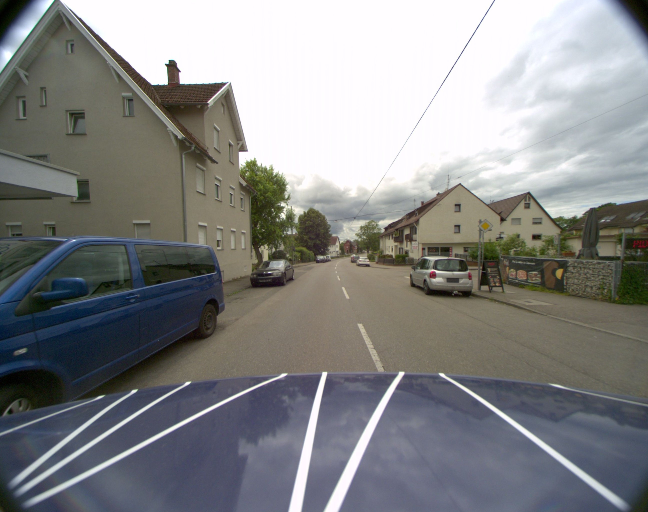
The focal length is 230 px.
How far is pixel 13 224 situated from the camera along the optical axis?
33.8 feet

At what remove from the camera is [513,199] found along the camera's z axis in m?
41.7

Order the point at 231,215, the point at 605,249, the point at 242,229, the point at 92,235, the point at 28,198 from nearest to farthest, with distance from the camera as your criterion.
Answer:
the point at 28,198, the point at 92,235, the point at 231,215, the point at 242,229, the point at 605,249

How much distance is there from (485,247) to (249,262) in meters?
24.8

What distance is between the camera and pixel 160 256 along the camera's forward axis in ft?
11.7

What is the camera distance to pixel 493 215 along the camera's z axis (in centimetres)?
2935

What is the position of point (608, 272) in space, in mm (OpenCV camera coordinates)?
(8566, 415, 6884)

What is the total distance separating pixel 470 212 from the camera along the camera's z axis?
29.6m

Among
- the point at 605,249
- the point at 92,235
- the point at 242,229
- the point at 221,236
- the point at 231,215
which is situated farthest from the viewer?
the point at 605,249

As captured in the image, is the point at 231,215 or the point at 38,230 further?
the point at 231,215

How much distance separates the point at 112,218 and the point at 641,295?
19.1 meters

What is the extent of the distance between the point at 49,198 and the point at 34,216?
968 centimetres

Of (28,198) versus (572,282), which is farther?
(572,282)

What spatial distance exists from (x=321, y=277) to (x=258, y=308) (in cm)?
972

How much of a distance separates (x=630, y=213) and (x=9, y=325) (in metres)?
78.7

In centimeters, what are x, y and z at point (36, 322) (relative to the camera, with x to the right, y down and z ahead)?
(-236, 52, 186)

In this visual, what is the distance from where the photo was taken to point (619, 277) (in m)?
6.66

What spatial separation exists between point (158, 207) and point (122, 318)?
9405 mm

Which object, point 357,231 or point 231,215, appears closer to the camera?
point 231,215

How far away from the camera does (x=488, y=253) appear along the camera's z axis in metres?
24.1

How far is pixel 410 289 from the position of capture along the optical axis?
38.2ft

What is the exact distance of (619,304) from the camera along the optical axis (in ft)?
21.8

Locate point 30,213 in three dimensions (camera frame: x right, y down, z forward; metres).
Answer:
(-13.23, -2.03, 10.22)
